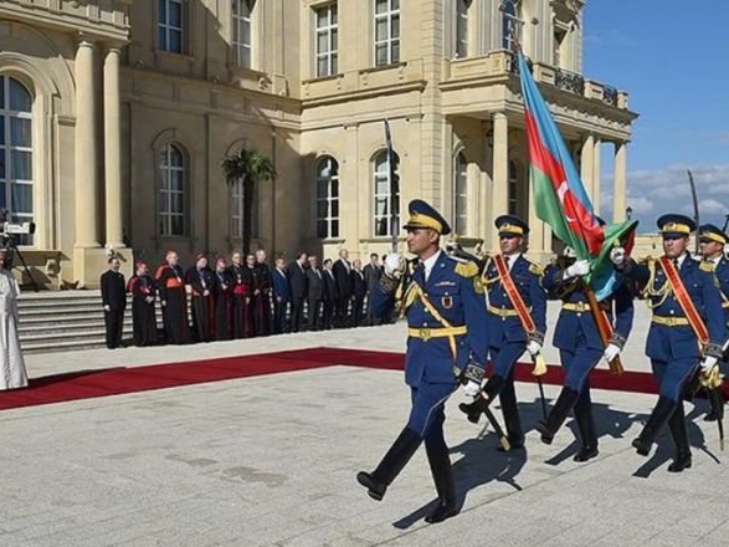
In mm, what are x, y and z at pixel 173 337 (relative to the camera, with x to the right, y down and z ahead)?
(-3763, 1258, 17687)

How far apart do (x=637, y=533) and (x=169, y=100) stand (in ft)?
79.3

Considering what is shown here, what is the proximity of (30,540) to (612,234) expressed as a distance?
5184 millimetres

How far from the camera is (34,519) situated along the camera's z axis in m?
5.80

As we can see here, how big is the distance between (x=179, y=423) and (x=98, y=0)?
50.9 ft

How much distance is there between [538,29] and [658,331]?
29.7 meters

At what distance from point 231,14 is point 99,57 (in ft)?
27.9

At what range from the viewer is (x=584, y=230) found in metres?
7.84

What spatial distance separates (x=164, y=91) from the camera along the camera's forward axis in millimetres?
27374

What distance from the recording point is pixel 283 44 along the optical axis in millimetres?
31699

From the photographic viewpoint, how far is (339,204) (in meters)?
31.7

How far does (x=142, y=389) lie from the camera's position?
38.6ft

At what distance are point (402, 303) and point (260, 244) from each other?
82.6 ft

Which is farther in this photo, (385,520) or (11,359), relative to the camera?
(11,359)

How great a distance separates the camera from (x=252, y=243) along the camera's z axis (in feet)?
100

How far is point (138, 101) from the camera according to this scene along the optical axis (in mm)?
26385

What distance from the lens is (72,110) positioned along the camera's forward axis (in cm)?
2169

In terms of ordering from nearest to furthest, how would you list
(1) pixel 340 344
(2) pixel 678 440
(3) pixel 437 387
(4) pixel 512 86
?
(3) pixel 437 387
(2) pixel 678 440
(1) pixel 340 344
(4) pixel 512 86

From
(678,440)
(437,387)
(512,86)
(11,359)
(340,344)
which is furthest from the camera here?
(512,86)

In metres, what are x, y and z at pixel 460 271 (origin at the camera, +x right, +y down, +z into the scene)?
(0.62, -0.01, 5.88)

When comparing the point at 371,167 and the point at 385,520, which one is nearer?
the point at 385,520

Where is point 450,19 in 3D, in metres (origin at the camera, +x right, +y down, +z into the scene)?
(2.85, -8.47, 30.31)

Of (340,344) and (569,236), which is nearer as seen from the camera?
(569,236)
